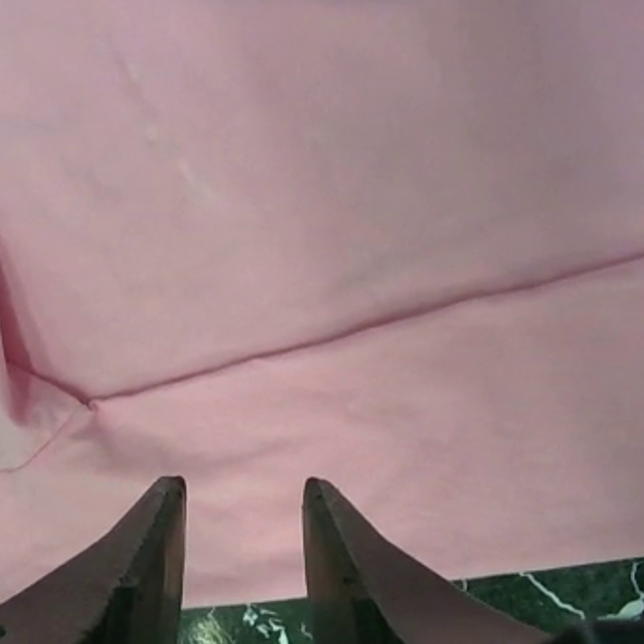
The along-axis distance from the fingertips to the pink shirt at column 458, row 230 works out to 6 inches.
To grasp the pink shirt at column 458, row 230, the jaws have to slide right.
